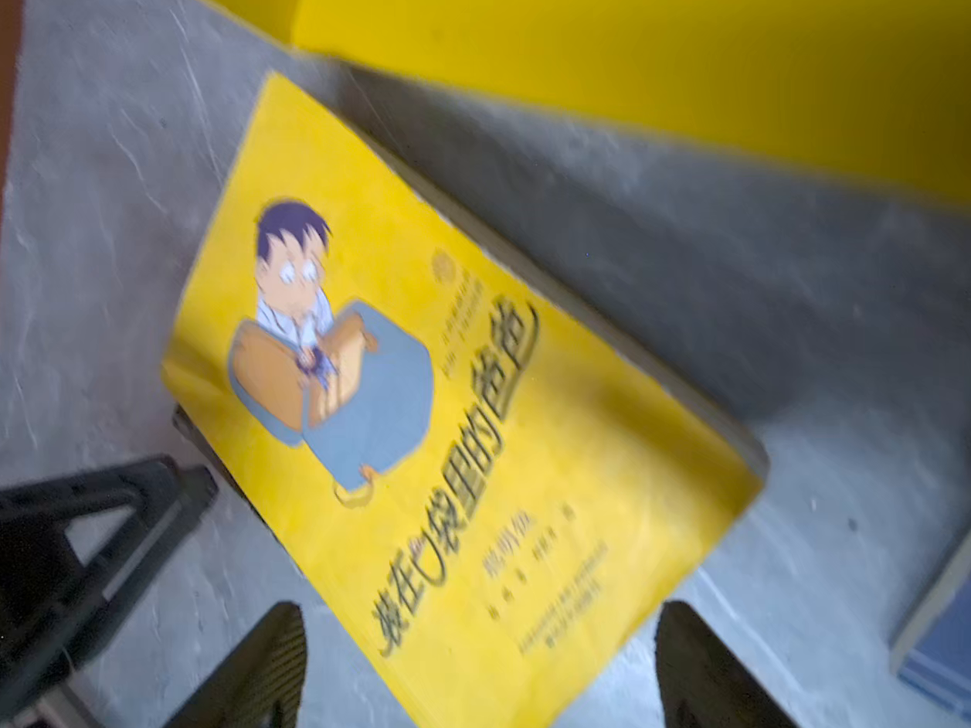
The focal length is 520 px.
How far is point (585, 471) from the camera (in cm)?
14.5
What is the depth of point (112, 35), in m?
0.324
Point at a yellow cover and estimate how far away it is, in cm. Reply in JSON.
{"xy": [491, 491], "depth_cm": 16.3}
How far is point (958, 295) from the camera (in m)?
0.134
